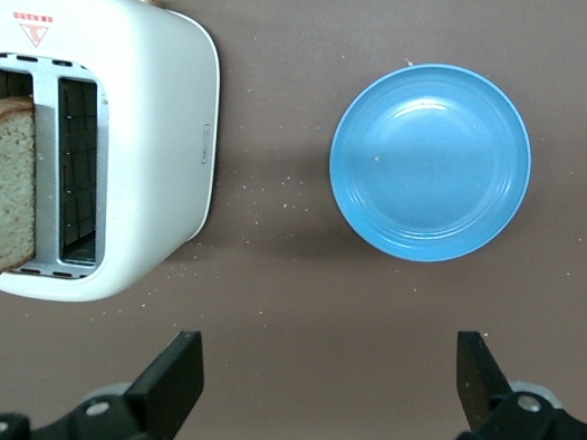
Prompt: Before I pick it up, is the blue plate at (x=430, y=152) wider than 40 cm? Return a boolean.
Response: false

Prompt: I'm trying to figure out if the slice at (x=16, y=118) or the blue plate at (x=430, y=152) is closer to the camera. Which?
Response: slice

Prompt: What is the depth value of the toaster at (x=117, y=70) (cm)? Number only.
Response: 27.5

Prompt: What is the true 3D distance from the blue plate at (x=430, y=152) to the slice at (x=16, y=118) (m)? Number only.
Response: 0.337

